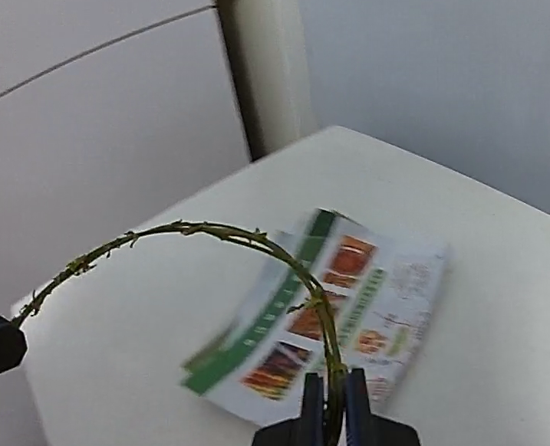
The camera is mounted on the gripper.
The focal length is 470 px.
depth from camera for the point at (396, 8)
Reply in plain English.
In this image, the depth of the point at (396, 8) is roughly 0.367 metres.

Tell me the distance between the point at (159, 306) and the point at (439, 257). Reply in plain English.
distance from the point at (159, 306) to the point at (439, 257) is roughly 0.177 metres

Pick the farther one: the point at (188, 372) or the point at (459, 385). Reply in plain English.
Between the point at (188, 372) and the point at (459, 385), the one lying at greater depth is the point at (188, 372).

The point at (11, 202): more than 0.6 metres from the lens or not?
No.

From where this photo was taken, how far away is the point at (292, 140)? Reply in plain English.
From the viewpoint of this photo, the point at (292, 140) is 0.548 metres away.

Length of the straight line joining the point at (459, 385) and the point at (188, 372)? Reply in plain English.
The distance of the point at (459, 385) from the point at (188, 372) is about 0.142 metres.

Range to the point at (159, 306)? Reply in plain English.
From the lens, the point at (159, 306) is about 0.295 metres away.

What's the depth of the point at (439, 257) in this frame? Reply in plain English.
The camera is separated from the point at (439, 257) by 0.263 metres.

